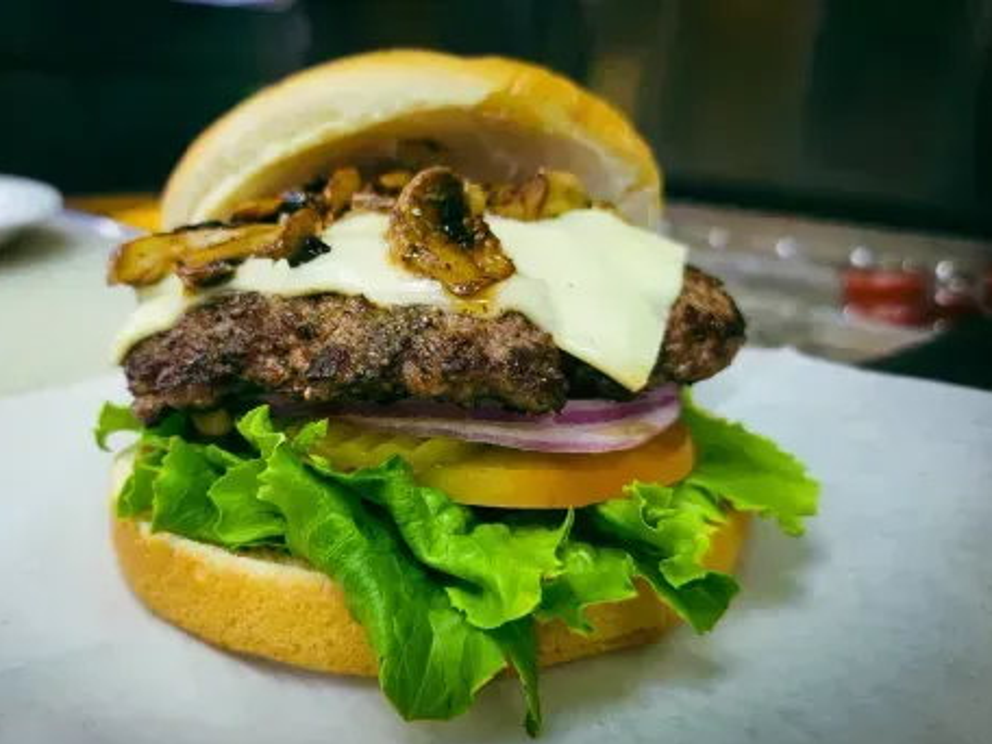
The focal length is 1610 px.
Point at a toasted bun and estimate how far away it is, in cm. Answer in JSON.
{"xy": [318, 603], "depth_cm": 27.3}
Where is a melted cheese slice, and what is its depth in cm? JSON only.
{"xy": [547, 283], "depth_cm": 28.4}
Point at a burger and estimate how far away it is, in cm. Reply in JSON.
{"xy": [429, 383], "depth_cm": 27.4}
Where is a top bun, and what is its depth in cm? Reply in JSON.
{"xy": [401, 112], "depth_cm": 31.1}
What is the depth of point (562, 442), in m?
0.282
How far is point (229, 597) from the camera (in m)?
0.279
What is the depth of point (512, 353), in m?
0.274
